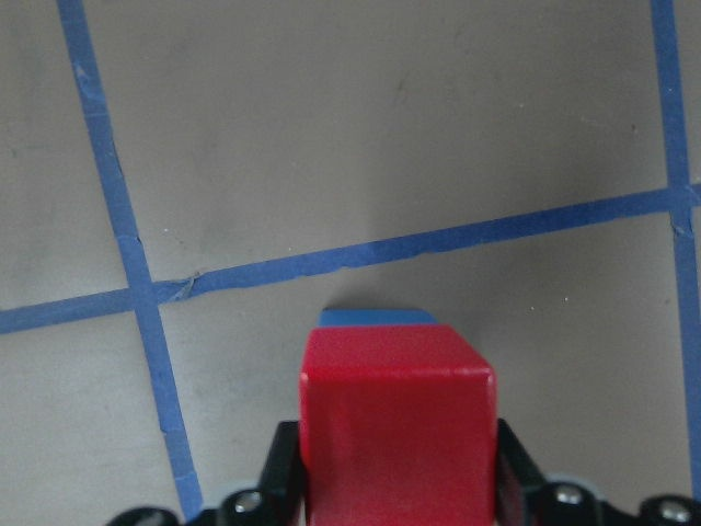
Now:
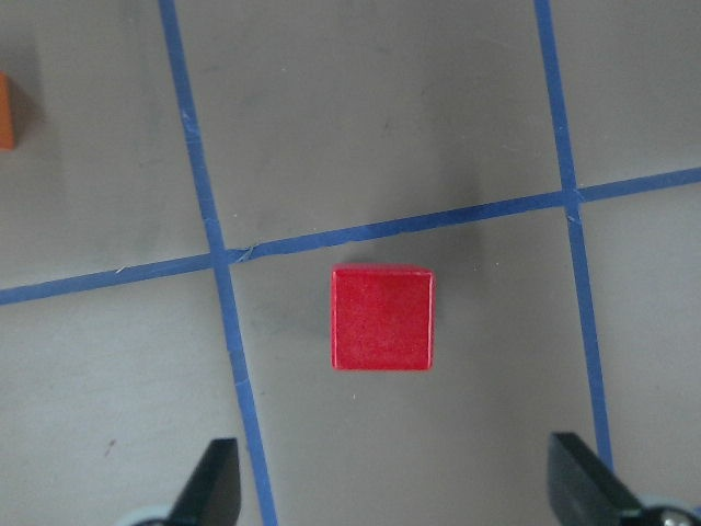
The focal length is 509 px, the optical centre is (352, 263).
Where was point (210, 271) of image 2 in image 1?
[130, 314]
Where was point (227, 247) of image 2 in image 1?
[154, 278]
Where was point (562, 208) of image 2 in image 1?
[667, 215]
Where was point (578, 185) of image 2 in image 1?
[693, 180]
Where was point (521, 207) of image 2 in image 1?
[606, 214]
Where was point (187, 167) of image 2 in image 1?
[88, 154]
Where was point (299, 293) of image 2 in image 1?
[267, 345]
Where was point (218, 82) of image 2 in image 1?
[131, 18]
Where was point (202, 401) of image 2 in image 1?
[126, 503]
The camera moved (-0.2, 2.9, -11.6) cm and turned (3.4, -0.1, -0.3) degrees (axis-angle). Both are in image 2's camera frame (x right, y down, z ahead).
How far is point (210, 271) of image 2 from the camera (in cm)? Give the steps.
Same point in image 1: (130, 314)
Lens distortion: small
Without the rotation = (130, 314) rotated by (-3.4, 0.1, 0.3) degrees = (129, 344)
Parallax in x = 129 - 210 = -81 px
Pixels from centre = 129 - 352 = -223 px
Depth = (focal length * move right - pixels from centre * move ahead) / parallax = (509 * (-0.2) - (-223) * (-11.6)) / (-81) = (-101.8 - 2586.8) / (-81) = -2688.6 / (-81) = 33.2 cm
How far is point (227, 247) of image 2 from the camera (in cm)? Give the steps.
Same point in image 1: (154, 278)
Lens distortion: small
Without the rotation = (154, 278) rotated by (-3.4, 0.1, 0.3) degrees = (154, 307)
Parallax in x = 154 - 227 = -73 px
Pixels from centre = 154 - 352 = -198 px
Depth = (focal length * move right - pixels from centre * move ahead) / parallax = (509 * (-0.2) - (-198) * (-11.6)) / (-73) = (-101.8 - 2296.8) / (-73) = -2398.6 / (-73) = 32.9 cm
